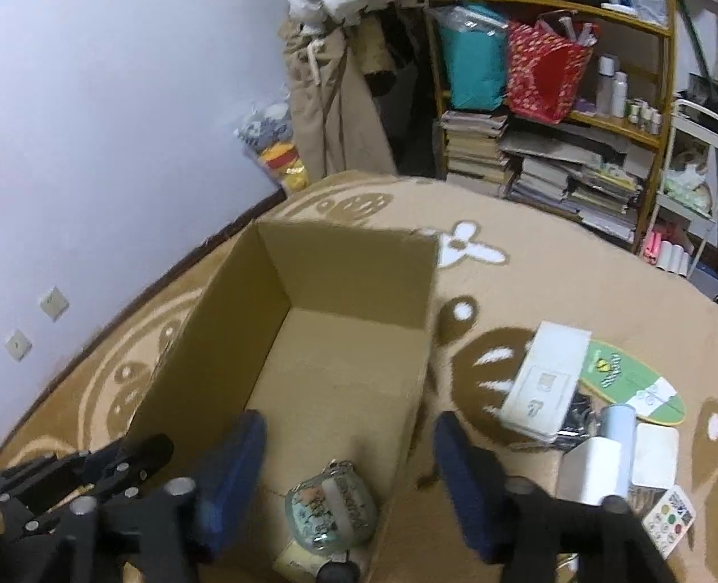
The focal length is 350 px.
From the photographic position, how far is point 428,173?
1.184 metres

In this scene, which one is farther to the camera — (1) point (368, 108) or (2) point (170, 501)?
(1) point (368, 108)

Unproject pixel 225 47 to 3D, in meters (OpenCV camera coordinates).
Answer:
(-0.447, -0.865, 0.931)

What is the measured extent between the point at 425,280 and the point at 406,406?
9.7 centimetres

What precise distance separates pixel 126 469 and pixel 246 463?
9.5cm

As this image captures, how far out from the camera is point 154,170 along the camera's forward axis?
0.956 meters

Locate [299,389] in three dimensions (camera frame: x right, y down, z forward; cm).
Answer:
(-4.9, 8.0, 27.8)

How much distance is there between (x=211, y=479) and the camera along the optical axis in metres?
0.079

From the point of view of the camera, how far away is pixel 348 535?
0.567ft

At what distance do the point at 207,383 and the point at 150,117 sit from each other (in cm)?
106.2

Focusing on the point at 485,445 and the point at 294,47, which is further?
the point at 294,47

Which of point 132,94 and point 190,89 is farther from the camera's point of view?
point 190,89

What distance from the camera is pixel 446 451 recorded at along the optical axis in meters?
0.096

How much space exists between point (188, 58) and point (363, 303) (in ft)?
3.696

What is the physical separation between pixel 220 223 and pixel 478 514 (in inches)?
51.92

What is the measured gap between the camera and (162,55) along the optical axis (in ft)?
2.619

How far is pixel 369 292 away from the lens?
0.286m

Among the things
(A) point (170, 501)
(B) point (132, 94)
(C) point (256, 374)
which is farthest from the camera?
(B) point (132, 94)

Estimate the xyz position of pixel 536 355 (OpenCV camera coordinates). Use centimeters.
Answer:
(14.5, 4.9, 25.5)

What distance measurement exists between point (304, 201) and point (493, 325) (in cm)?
37.4

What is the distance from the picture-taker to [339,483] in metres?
0.200

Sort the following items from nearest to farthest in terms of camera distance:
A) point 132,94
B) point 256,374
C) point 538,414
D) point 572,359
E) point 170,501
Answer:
point 170,501
point 538,414
point 572,359
point 256,374
point 132,94

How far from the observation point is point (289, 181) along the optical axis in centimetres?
117.7
